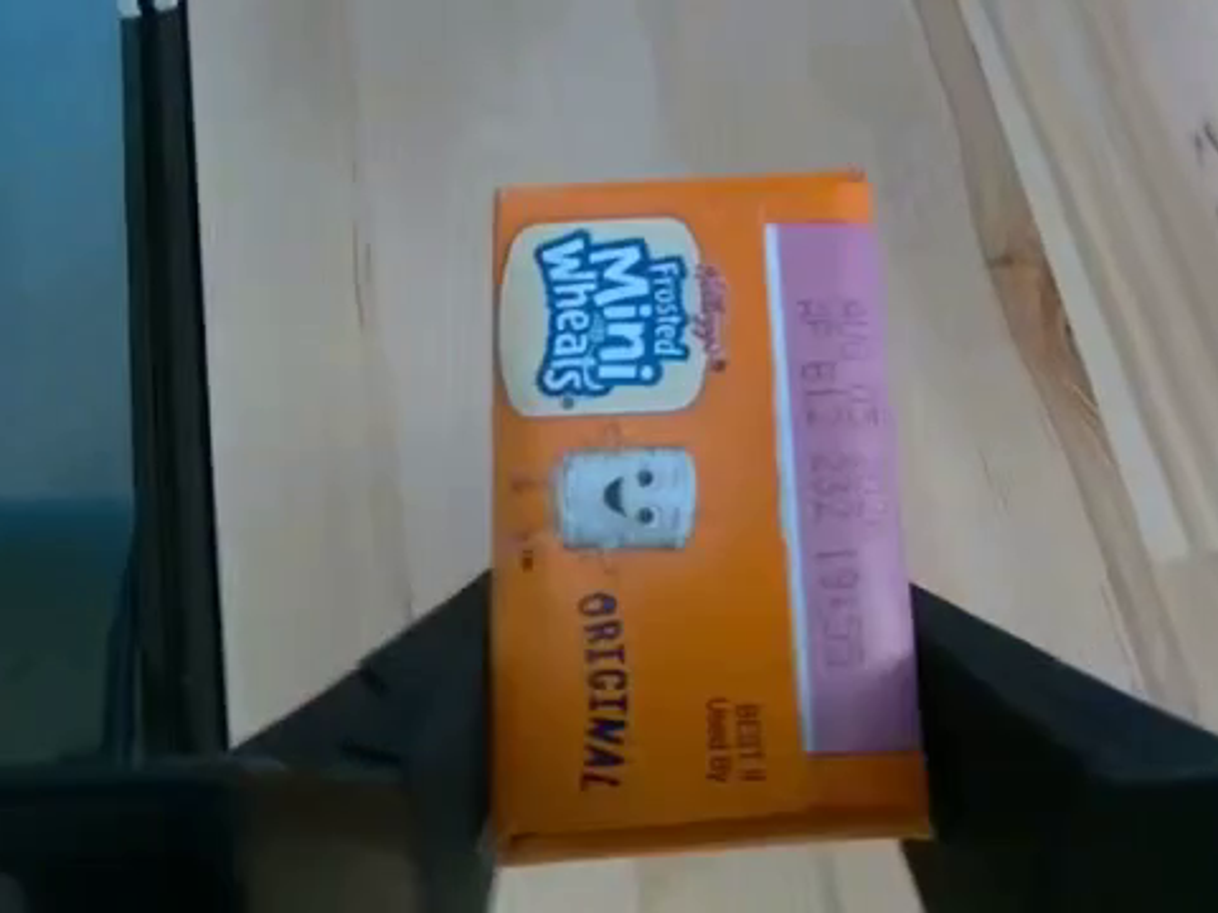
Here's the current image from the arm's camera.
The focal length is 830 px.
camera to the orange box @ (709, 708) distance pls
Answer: 7.5 centimetres
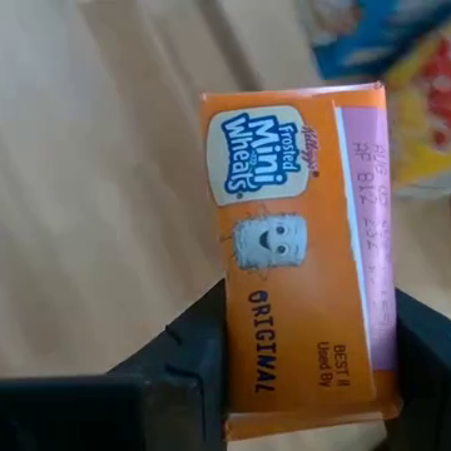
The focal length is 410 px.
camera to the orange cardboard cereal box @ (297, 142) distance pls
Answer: 7.8 centimetres
